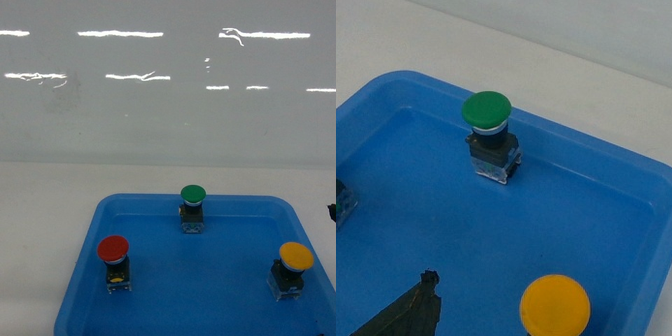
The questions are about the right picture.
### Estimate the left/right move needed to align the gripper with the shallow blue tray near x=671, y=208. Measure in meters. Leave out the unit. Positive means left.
-0.074

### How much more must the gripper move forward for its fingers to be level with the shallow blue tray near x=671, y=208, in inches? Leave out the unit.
7.1

